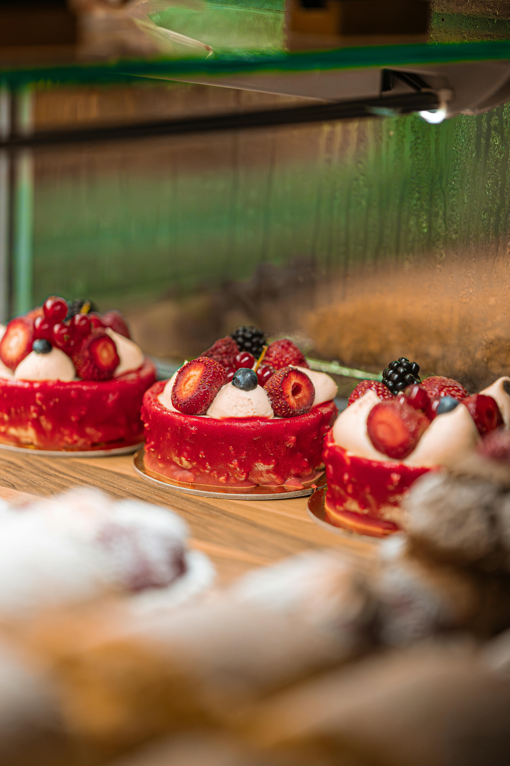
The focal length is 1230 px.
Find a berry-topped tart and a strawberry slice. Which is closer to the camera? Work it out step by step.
Berry-topped tart: pixel (239, 417), depth ≈ 54.6 cm
Strawberry slice: pixel (395, 427), depth ≈ 47.0 cm
Comparison: 47.0 < 54.6
Answer: strawberry slice
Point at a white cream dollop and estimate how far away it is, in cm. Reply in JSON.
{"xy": [446, 440], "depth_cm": 44.3}
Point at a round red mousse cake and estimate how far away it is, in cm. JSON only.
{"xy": [233, 446], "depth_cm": 54.6}
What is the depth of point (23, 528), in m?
0.38
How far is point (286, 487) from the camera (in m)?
0.55
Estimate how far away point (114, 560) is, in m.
0.36
